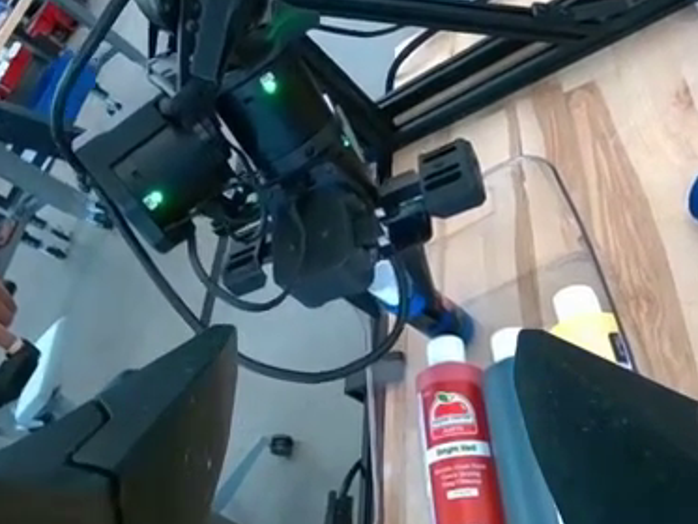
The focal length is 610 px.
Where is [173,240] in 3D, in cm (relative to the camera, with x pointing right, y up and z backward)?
(-9.8, 1.2, -33.3)

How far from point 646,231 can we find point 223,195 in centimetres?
29.5

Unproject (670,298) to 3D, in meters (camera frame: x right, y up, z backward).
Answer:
(0.208, -0.023, -0.403)

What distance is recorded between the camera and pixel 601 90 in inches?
20.52

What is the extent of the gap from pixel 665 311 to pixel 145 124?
340mm

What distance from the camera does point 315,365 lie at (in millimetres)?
1812

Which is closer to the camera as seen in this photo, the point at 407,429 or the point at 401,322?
the point at 401,322

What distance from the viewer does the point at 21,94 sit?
3430mm

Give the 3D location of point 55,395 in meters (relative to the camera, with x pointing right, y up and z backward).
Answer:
(-0.580, -0.264, -1.173)

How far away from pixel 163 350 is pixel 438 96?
6.739 feet

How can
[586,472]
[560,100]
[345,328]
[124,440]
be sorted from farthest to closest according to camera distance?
[345,328] → [560,100] → [586,472] → [124,440]

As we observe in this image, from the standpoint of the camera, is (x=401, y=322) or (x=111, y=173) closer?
(x=111, y=173)

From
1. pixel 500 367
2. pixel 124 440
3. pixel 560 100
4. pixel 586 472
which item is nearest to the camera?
pixel 124 440

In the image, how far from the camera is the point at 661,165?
0.452 m

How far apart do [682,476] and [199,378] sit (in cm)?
5.9

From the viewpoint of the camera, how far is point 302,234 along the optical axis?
34.3cm

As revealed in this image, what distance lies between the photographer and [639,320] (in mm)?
409

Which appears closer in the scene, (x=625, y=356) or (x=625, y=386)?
(x=625, y=386)

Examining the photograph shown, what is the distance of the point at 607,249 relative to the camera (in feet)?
1.470

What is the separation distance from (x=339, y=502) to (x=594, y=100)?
0.388 meters

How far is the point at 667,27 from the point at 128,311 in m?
2.665

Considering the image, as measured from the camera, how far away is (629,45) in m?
0.523

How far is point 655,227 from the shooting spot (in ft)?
1.418
